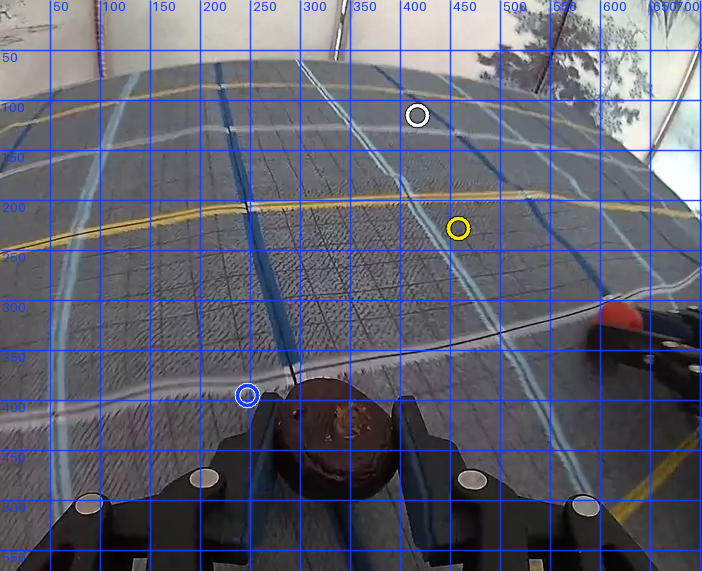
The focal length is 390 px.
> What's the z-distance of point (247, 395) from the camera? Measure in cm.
about 14.0 centimeters
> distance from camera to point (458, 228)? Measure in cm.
about 23.7 centimeters
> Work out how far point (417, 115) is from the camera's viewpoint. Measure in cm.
about 36.4 centimeters
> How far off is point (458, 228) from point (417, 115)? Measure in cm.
about 18.7 centimeters
